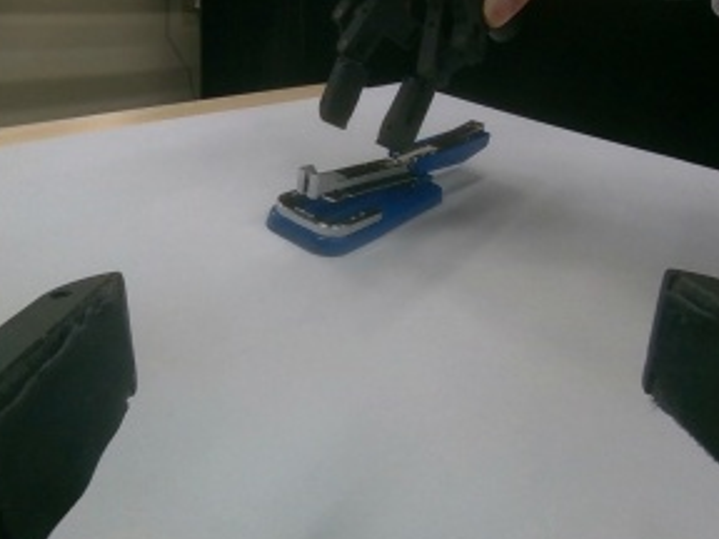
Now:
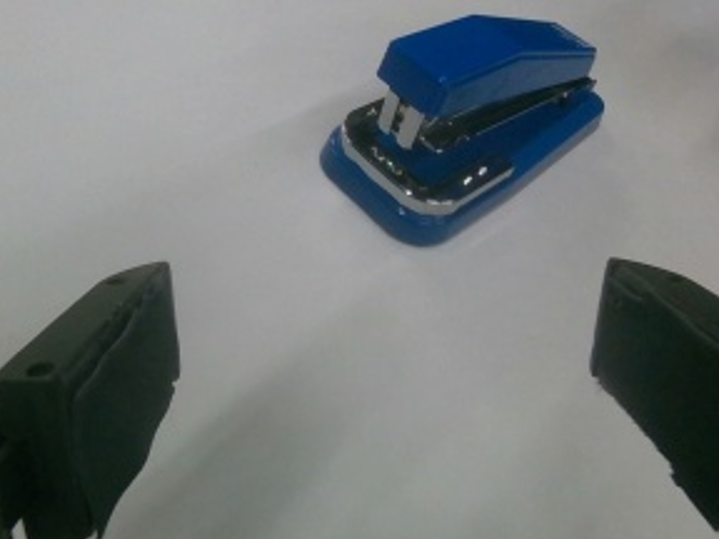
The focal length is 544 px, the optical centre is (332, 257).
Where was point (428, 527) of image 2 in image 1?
[349, 367]
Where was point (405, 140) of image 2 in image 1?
[312, 195]
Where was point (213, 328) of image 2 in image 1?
[210, 296]
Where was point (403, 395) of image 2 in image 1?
[329, 317]
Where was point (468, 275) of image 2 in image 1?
[363, 268]
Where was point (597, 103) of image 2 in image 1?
[437, 187]
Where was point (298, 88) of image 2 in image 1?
[247, 194]
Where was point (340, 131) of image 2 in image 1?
[276, 204]
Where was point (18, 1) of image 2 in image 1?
[63, 164]
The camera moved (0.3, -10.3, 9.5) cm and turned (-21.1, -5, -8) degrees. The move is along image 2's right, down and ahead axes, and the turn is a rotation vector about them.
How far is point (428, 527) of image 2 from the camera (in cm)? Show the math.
In image 1: (349, 367)
Lens distortion: small
Corrected for the turn = (349, 367) rotated by (21.1, 5, 8) degrees = (395, 170)
Disparity in y = 170 - 527 = -357 px
Pixels from centre = 170 - 257 = -87 px
Depth = (focal length × move down - pixels from centre × move ahead) / disparity = (544 × (-10.3) - (-87) × 9.5) / (-357) = (-5603.2 - (-826.5)) / (-357) = -4776.7 / (-357) = 13.4 cm
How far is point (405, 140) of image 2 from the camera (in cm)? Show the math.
In image 1: (312, 195)
Lens distortion: small
Corrected for the turn = (312, 195) rotated by (21.1, 5, 8) degrees = (386, -26)
Disparity in y = -26 - 140 = -166 px
Pixels from centre = -26 - 257 = -283 px
Depth = (focal length × move down - pixels from centre × move ahead) / disparity = (544 × (-10.3) - (-283) × 9.5) / (-166) = (-5603.2 - (-2688.5)) / (-166) = -2914.7 / (-166) = 17.6 cm
